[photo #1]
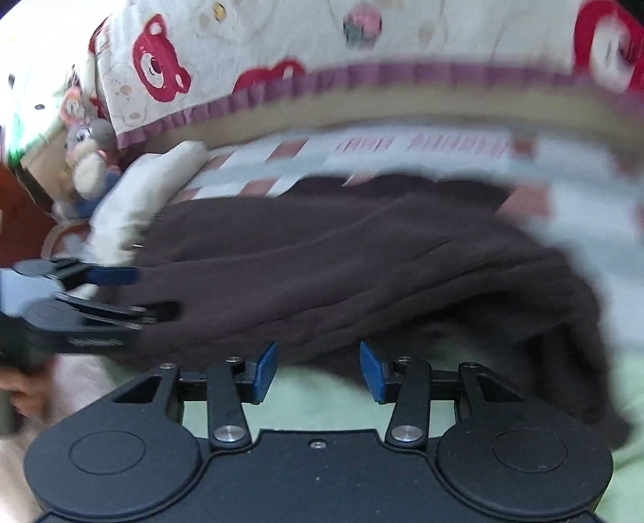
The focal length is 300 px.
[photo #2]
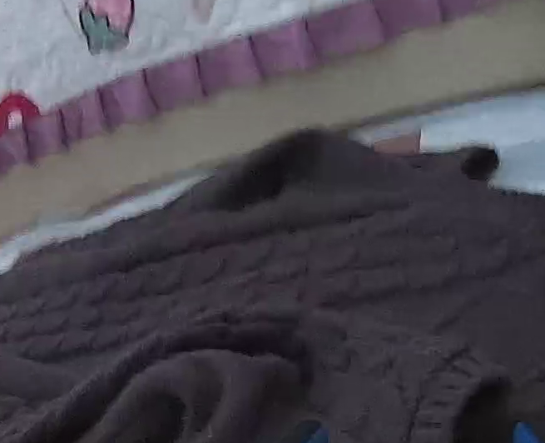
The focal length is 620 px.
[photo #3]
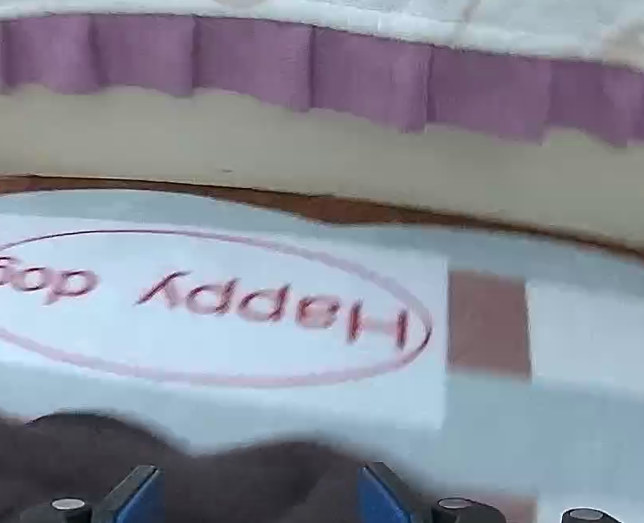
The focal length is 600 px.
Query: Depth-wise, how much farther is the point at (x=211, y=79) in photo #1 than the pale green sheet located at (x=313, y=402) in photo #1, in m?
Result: approximately 0.295 meters
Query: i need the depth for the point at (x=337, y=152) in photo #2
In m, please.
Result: approximately 0.426 meters
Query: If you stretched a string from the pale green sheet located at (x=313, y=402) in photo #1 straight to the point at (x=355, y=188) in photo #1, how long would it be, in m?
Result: approximately 0.284 meters
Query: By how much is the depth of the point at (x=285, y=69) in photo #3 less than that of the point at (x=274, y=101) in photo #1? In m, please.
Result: 0.244 meters
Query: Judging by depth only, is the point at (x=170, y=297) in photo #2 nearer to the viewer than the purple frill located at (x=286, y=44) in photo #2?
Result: yep
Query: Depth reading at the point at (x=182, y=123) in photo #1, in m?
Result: approximately 0.653 meters
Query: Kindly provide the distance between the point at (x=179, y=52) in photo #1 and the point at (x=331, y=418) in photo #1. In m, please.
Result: approximately 0.736 meters
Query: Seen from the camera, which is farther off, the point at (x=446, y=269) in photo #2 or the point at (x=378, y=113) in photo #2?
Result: the point at (x=378, y=113) in photo #2
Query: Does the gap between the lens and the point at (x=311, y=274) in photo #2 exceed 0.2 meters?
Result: yep
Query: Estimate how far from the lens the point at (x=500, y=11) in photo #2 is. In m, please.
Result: approximately 0.470 meters
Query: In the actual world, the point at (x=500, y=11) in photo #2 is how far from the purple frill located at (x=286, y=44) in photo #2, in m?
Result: approximately 0.181 meters
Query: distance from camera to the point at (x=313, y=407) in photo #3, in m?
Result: approximately 0.259 meters
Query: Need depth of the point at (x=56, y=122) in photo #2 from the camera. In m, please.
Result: approximately 0.633 meters
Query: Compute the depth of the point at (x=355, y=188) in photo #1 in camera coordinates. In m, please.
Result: approximately 0.393 meters
